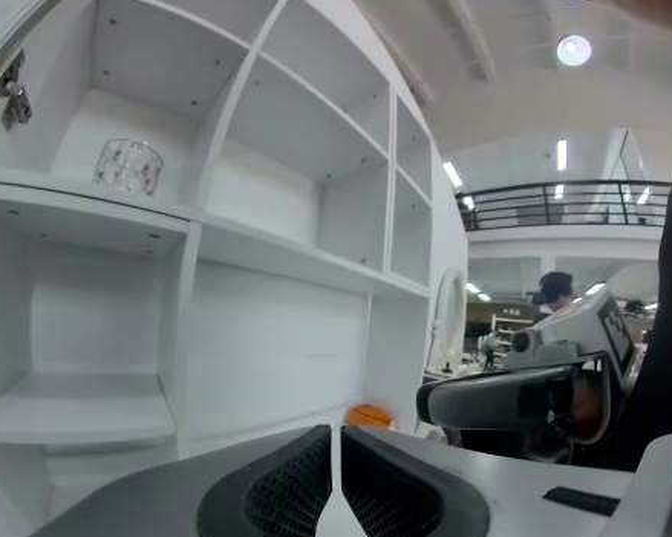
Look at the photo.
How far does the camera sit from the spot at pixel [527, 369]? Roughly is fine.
13 centimeters

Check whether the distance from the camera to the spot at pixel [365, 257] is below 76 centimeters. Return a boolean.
True

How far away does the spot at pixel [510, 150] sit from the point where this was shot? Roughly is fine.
379 centimeters

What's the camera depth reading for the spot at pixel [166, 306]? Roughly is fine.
31 centimeters

